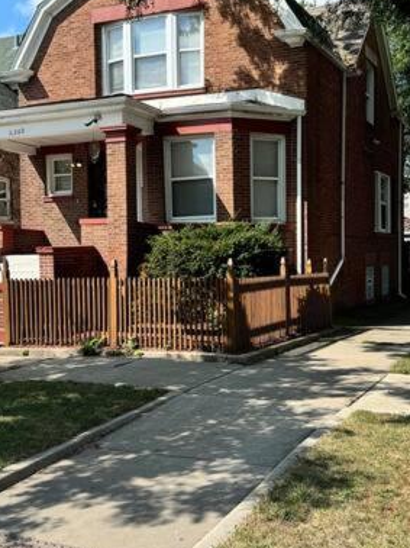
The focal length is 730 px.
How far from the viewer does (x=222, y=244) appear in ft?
43.0

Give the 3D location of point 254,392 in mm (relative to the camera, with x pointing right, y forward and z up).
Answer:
(599, 8848, -1435)

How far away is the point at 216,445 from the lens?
6607 mm

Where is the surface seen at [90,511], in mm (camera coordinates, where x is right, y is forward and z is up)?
(-815, 5193, -1687)

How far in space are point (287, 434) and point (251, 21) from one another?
11.3 meters

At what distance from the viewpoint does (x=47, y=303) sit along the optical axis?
12419 mm

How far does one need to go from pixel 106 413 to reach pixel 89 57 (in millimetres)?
11703

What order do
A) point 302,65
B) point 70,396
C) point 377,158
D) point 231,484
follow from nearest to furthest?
point 231,484, point 70,396, point 302,65, point 377,158

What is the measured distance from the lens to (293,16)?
1508 centimetres

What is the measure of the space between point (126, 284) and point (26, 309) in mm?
1923

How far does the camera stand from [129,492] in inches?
217

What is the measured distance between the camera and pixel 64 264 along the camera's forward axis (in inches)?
565

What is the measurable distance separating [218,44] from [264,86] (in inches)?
56.4

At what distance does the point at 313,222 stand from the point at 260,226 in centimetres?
247

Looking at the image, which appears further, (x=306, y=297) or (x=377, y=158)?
(x=377, y=158)

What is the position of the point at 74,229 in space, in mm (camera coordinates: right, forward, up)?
(-3101, 17250, 1052)

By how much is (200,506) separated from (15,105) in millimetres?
18411

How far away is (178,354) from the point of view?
11.3 metres

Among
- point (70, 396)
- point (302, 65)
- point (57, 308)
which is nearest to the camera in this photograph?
point (70, 396)

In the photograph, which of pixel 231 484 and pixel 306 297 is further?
pixel 306 297

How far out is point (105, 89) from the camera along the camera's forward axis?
17176 millimetres

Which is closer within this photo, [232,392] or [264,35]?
[232,392]

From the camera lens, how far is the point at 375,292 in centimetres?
2200
